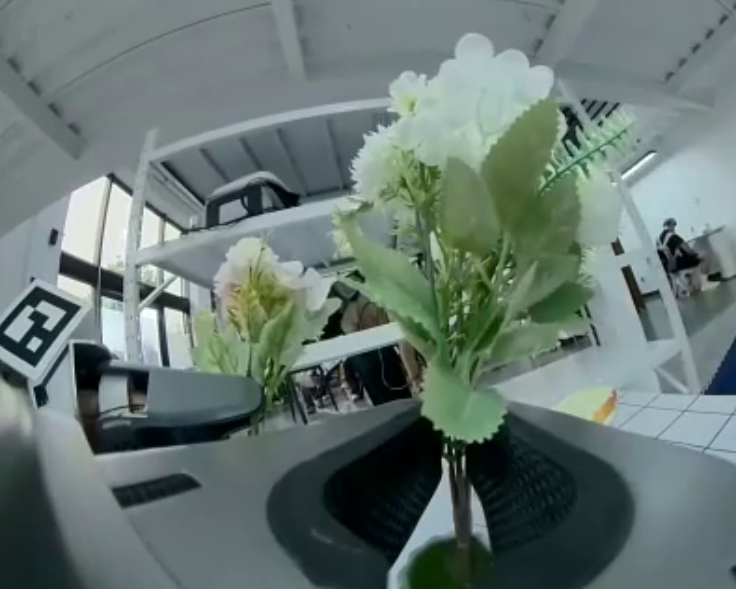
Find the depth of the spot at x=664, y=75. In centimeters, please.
140.3 cm
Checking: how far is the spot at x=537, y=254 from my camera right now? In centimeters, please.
8.5 cm
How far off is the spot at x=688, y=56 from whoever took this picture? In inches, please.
41.2 in
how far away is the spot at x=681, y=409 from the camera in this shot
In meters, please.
0.206 m
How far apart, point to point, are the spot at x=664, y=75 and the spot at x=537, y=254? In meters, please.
4.150 m
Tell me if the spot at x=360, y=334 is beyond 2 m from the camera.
no
